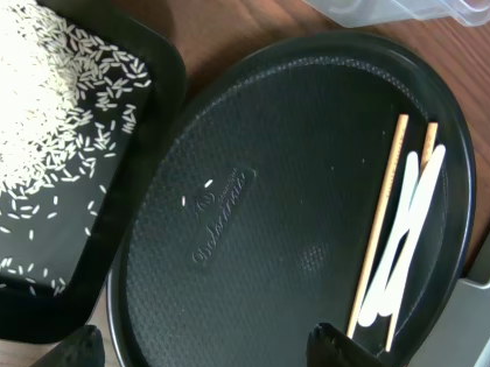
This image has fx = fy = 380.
1. What distance along the pointing axis separates the jaws from the chopstick at 403,122?
0.26 metres
2. lateral offset of the chopstick at 403,122 from the gripper fingers?
Right 0.17 metres
